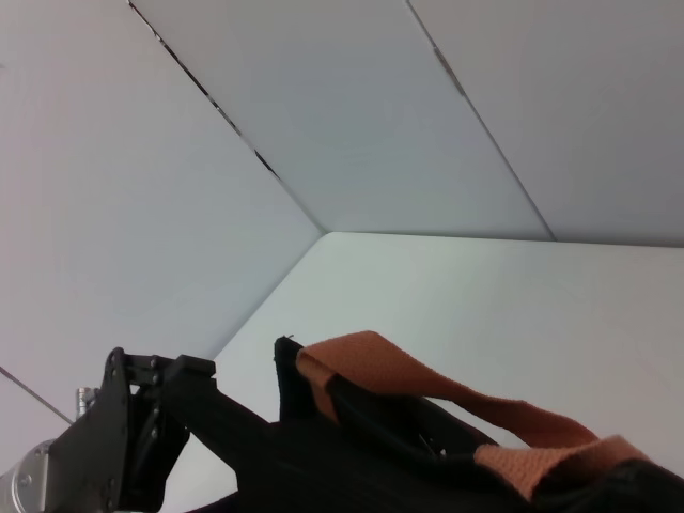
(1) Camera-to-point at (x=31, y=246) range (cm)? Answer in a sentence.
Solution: From the lens, the point at (x=31, y=246) is about 72.2 cm away.
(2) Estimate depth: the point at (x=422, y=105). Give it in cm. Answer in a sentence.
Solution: The point at (x=422, y=105) lies at roughly 55.5 cm from the camera.
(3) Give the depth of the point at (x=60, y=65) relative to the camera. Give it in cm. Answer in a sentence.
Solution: The camera sees the point at (x=60, y=65) at a depth of 72.3 cm.
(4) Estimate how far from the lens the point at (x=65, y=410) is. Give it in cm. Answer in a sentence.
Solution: The camera depth at the point at (x=65, y=410) is 75.9 cm.
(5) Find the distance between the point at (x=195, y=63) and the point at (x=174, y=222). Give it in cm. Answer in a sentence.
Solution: From the point at (x=195, y=63) to the point at (x=174, y=222) it is 19.3 cm.
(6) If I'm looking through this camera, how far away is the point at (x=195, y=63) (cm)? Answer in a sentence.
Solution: Seen from the camera, the point at (x=195, y=63) lies at a depth of 76.5 cm.
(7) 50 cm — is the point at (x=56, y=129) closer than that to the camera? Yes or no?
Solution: No.
